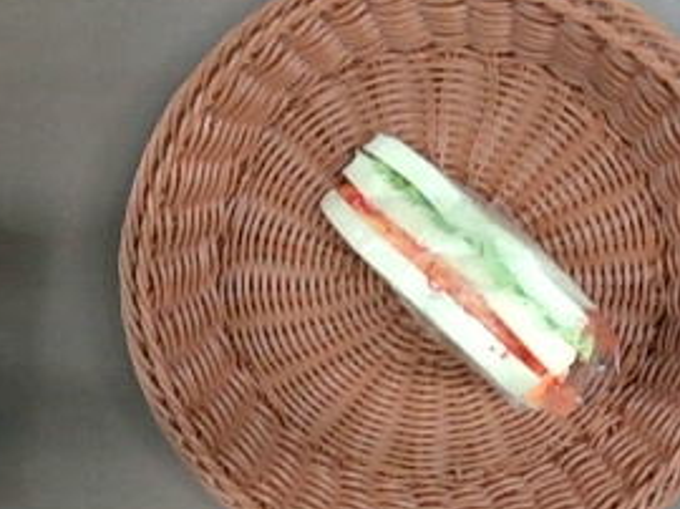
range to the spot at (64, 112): 50 centimetres
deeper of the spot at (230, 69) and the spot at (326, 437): The spot at (326, 437)
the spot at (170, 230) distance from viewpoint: 46 centimetres
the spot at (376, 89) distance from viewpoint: 47 centimetres
